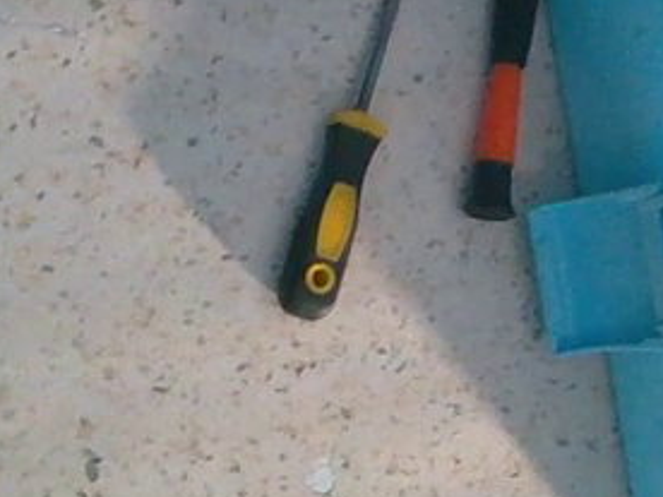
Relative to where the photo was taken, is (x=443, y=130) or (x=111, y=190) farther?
(x=443, y=130)

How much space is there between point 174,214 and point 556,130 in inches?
5.09

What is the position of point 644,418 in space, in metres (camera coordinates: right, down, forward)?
(0.098, 0.053, 0.285)

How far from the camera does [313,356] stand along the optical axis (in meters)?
0.270

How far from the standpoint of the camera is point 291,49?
10.85 inches

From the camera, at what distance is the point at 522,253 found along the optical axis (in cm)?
29.7

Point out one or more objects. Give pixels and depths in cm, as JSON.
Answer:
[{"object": "slim yellow-and-black screwdriver", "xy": [323, 214], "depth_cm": 26.1}, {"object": "red-and-black screwdriver", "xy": [498, 75], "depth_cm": 29.1}, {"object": "translucent light-blue plastic case", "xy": [604, 27], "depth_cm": 27.6}]

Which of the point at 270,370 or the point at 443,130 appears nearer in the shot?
the point at 270,370

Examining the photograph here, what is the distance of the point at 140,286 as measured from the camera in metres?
0.255

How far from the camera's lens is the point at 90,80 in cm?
25.5

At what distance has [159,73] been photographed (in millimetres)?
261

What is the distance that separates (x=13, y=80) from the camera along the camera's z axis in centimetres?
24.8

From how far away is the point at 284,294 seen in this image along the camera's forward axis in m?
0.260

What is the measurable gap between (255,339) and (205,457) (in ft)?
0.114

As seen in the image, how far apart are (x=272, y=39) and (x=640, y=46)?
4.15 inches

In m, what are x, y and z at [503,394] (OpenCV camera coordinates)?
(0.054, 0.046, 0.291)

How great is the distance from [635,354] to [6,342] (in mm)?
181

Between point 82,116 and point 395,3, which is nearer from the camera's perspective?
point 82,116
